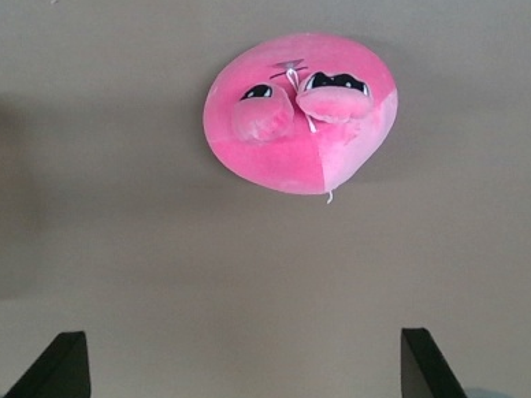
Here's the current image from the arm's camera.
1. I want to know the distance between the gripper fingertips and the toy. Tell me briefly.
The toy is 0.278 m away.
